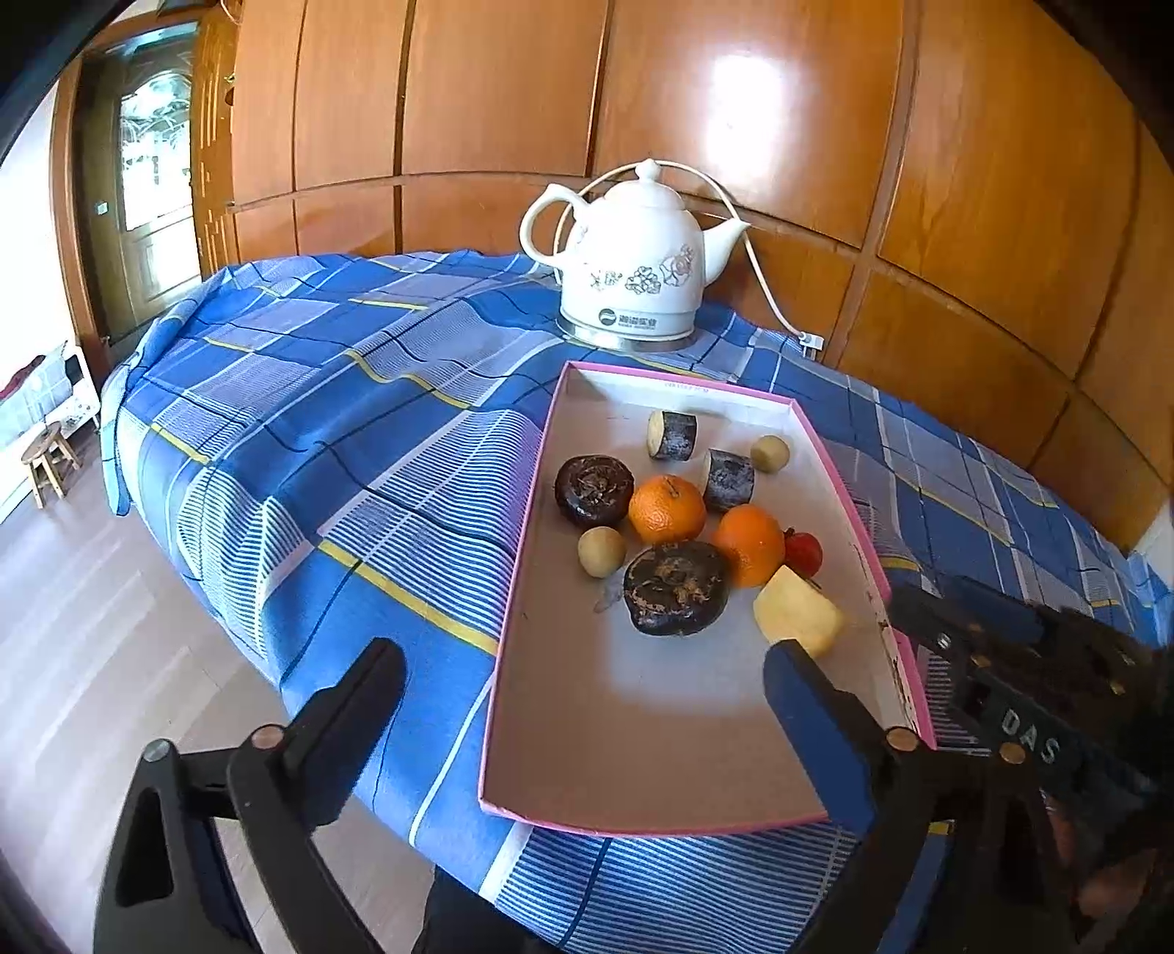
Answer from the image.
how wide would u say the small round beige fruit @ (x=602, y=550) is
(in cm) 2 cm
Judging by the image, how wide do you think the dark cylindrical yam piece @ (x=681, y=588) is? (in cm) 5 cm
